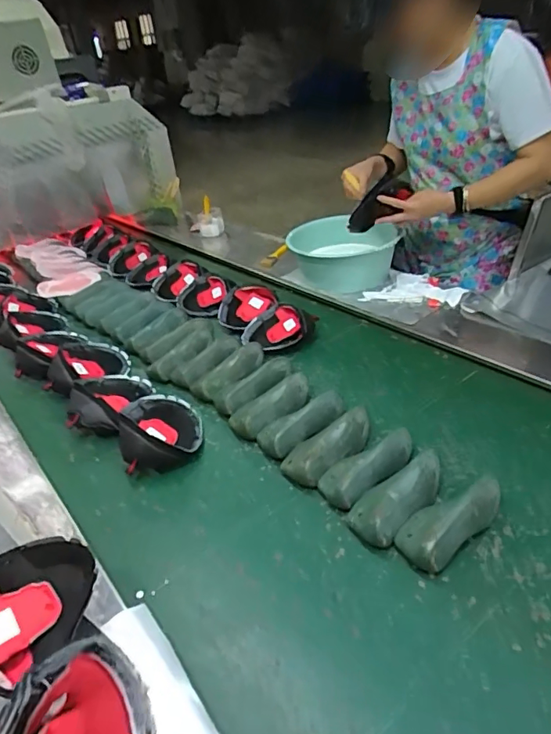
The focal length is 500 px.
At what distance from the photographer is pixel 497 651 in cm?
57.6

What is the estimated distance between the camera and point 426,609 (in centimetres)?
63.2

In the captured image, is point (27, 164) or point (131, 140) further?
point (131, 140)

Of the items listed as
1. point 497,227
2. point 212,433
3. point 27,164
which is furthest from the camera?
point 27,164

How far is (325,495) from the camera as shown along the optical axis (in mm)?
791

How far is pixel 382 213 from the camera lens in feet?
4.324

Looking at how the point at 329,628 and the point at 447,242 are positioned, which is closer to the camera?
the point at 329,628

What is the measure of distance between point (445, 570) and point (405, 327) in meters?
0.656

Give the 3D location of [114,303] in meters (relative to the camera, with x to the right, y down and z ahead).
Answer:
(-0.453, -0.180, 1.415)

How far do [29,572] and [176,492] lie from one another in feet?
0.886

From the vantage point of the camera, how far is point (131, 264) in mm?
1761

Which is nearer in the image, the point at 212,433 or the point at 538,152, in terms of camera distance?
the point at 212,433

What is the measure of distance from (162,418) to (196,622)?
1.338 ft

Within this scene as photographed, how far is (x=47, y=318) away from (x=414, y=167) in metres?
1.115

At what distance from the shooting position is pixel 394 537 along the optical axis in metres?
0.707

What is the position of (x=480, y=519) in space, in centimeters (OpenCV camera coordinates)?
(28.7, 21.4, 70.3)

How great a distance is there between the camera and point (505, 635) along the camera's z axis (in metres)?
0.589

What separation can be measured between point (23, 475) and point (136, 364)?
41.3cm

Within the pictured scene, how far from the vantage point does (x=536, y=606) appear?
61.4 centimetres

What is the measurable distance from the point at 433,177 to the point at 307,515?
101.9cm

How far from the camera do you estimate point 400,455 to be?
792 mm

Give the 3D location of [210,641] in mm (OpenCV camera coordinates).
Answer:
(-82, 343, 628)

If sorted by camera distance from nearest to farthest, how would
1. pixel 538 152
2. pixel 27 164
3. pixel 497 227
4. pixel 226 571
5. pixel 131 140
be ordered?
1. pixel 226 571
2. pixel 538 152
3. pixel 497 227
4. pixel 27 164
5. pixel 131 140
